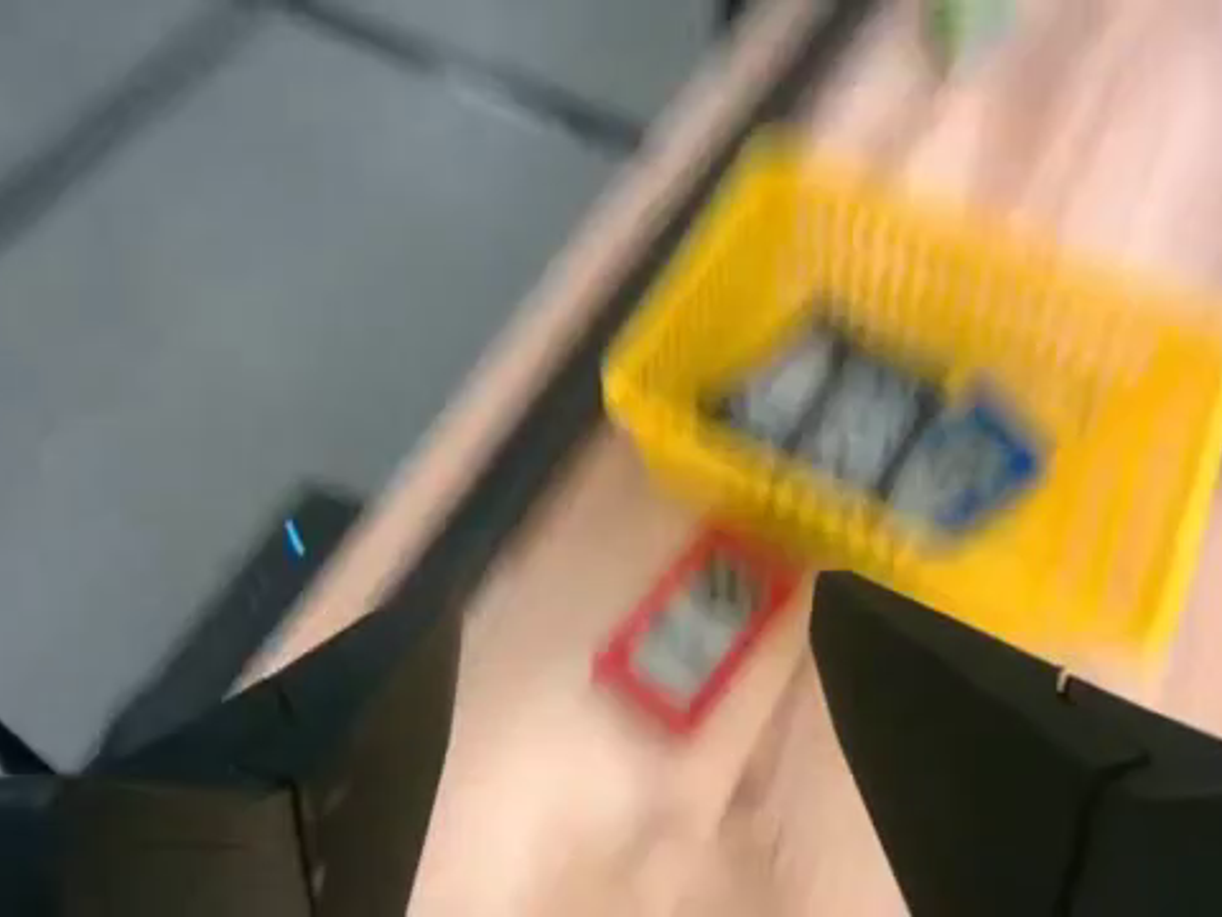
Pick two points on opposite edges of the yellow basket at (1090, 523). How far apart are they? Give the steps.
Physical size ≈ 15.5 cm
Opposite edges: (653, 286), (1208, 509)
Apparent size = √((1208 - 653)² + (509 - 286)²) = 598 px
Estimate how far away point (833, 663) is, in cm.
10.0
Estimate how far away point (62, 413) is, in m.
1.190
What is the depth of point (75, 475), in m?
1.143
